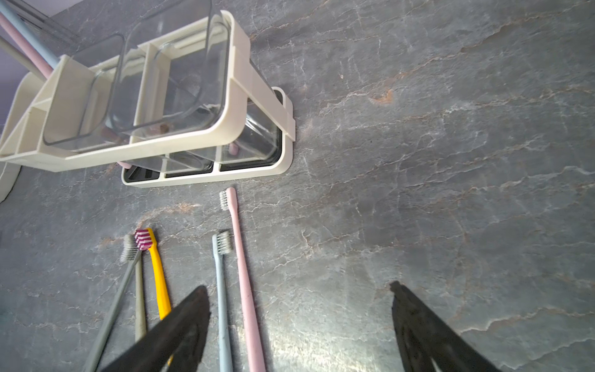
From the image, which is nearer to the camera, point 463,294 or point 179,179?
point 463,294

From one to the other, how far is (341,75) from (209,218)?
0.197 metres

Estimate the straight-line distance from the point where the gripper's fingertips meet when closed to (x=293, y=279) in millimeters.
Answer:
96

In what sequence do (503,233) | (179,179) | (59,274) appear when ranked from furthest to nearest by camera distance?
(59,274) > (179,179) > (503,233)

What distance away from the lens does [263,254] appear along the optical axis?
0.200 m

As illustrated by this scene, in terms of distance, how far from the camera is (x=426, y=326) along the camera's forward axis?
2.97 inches

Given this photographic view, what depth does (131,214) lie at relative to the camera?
274 mm

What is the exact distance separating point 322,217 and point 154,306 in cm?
21.4

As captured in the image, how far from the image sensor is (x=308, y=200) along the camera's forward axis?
19.6cm

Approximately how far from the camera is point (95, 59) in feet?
0.578

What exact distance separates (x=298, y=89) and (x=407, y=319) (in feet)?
0.666

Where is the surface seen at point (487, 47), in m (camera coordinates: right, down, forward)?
(0.152, -0.101, 0.168)

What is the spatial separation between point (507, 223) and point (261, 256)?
0.193 m

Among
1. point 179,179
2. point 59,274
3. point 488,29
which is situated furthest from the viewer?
point 59,274

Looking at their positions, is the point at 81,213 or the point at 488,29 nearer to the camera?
the point at 488,29

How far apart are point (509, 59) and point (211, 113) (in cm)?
22.4

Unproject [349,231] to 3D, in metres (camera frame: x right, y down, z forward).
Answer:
(0.043, 0.040, 0.178)

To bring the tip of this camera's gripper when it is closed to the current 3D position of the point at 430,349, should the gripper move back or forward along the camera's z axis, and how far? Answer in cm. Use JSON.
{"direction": "back", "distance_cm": 2.1}

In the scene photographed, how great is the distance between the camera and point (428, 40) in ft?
0.608

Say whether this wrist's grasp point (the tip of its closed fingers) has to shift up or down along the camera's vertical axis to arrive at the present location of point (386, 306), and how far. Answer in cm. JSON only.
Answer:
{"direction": "down", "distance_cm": 3.8}

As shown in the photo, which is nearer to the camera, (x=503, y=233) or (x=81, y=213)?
(x=503, y=233)

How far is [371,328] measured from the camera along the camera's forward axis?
0.522 feet

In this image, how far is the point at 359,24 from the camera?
0.212 metres

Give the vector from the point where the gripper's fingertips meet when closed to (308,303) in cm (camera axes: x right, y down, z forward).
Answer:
(0.8, 4.7, 8.3)

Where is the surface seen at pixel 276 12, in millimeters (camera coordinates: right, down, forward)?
(-28, -191, 254)

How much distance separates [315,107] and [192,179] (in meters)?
0.154

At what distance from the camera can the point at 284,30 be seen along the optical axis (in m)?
0.244
